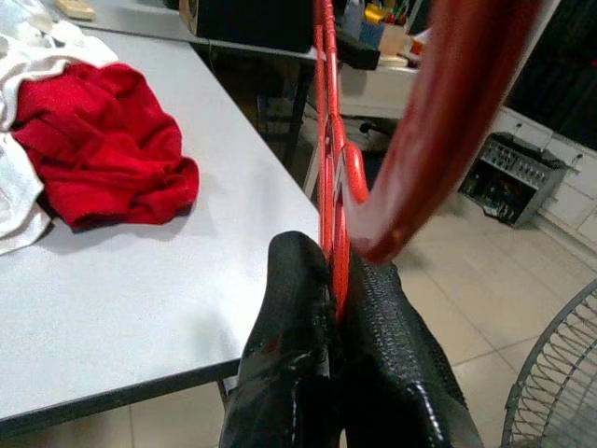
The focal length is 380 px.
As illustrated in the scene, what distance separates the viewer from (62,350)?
0.646ft

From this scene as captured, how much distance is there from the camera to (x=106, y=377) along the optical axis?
0.193 m

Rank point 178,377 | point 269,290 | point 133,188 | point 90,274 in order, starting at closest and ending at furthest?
point 269,290
point 178,377
point 90,274
point 133,188

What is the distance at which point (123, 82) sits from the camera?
30.8 centimetres

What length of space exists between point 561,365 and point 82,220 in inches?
16.22

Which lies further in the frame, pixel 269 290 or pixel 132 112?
pixel 132 112

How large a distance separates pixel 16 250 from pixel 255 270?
15.2cm

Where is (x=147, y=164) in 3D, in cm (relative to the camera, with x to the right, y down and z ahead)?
(-11.5, -4.3, 29.5)

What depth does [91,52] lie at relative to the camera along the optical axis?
13.23 inches

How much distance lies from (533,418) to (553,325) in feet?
0.299

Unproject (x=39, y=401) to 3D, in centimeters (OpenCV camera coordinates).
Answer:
(-11.7, 8.3, 17.5)

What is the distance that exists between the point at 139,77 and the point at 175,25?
68.4 cm

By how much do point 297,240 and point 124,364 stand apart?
0.543 feet

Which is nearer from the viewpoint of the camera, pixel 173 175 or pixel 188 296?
pixel 188 296

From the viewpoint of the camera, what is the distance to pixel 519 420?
1.130 feet

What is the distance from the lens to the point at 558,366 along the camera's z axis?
1.113ft

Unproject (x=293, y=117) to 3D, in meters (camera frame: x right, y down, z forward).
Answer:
(-0.006, -0.287, 1.055)

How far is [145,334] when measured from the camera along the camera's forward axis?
21.8 centimetres

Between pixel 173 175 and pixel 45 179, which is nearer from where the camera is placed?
pixel 45 179

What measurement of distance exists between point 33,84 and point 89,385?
0.212 metres

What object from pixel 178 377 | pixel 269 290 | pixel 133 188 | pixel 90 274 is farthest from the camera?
pixel 133 188

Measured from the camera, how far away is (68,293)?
0.225m

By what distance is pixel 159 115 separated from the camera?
33.1cm
